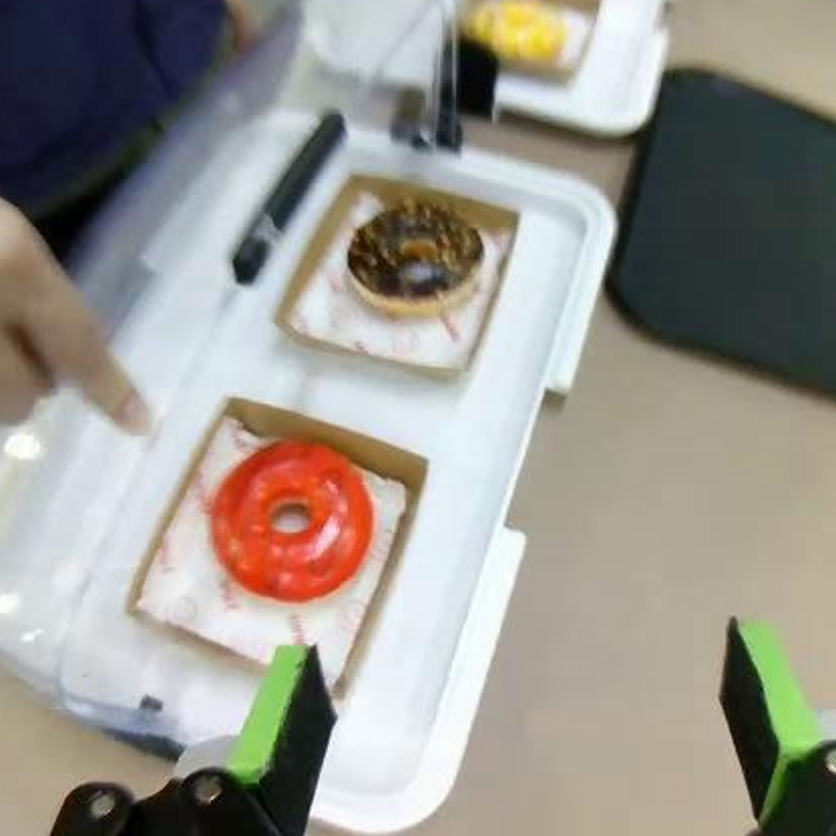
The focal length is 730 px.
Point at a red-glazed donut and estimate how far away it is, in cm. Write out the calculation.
Location: (288, 565)
Opposite edges: (212, 521), (372, 521)
Apparent span = 372 - 212 = 160 px
Real span ≈ 8.8 cm
Distance = focal length · real span / apparent span = 730 · 8.8 / 160 = 40.2 cm
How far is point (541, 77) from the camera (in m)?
0.60
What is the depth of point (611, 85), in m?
0.62
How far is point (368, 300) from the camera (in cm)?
47.1
